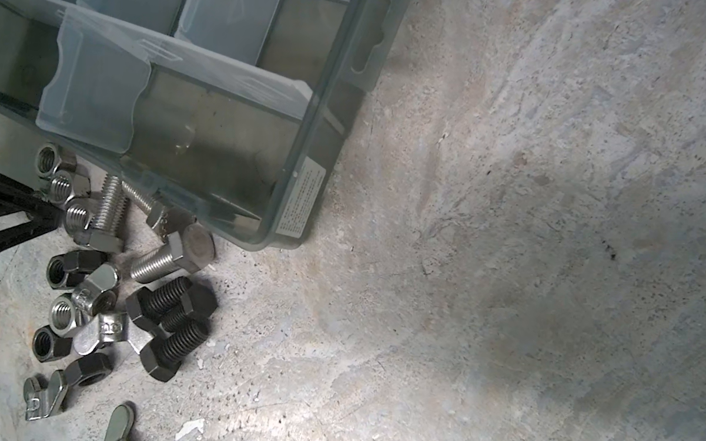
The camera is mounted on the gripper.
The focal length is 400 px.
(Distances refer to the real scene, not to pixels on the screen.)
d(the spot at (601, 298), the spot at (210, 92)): 0.230 metres
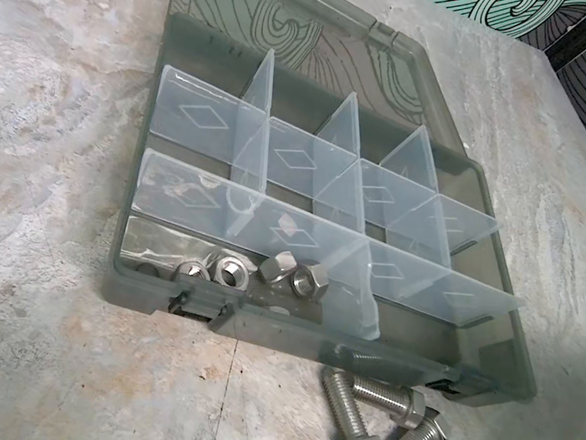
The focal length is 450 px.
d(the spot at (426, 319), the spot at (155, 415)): 0.234 metres
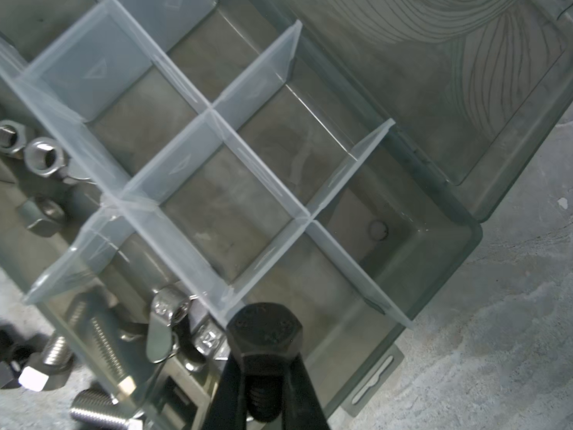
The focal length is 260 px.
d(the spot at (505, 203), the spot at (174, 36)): 0.266 metres
